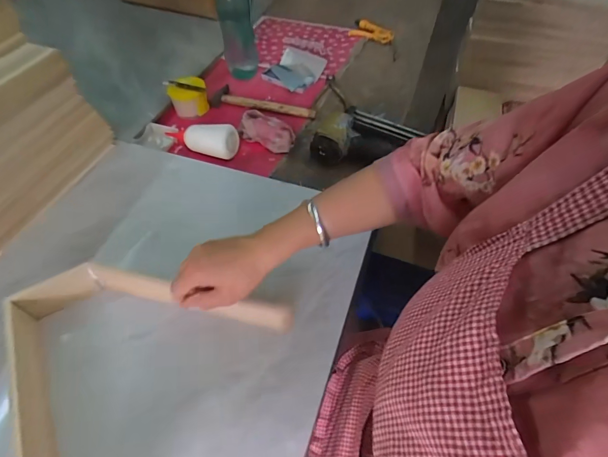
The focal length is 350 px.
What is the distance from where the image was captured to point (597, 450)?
0.139m

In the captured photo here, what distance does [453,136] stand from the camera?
1.179 ft

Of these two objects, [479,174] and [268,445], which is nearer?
[479,174]

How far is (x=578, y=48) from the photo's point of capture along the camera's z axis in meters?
0.771

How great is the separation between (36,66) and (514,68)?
92.6 cm

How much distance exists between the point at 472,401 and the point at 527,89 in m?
0.869

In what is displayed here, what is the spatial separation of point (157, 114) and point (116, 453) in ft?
2.063

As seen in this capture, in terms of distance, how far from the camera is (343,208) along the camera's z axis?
0.414m

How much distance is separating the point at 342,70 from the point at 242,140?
1.177 feet

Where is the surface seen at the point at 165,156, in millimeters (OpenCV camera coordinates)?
(-269, -140, 688)

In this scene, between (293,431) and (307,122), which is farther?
(307,122)

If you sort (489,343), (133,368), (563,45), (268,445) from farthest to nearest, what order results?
(563,45)
(133,368)
(268,445)
(489,343)

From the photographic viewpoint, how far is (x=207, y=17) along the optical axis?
1.084m

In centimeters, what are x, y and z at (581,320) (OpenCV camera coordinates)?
(13.5, 4.5, 17.2)

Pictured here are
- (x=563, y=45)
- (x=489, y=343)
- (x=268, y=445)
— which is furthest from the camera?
(x=563, y=45)

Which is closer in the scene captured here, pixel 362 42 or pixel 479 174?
pixel 479 174

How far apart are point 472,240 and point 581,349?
14.7cm

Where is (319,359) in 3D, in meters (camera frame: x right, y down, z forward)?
(0.020, 0.165, 0.446)

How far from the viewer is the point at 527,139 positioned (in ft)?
0.909

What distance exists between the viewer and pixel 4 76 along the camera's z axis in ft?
1.732

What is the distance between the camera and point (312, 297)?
1.654 ft

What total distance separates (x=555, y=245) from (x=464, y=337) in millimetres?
82

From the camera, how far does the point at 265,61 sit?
3.059ft
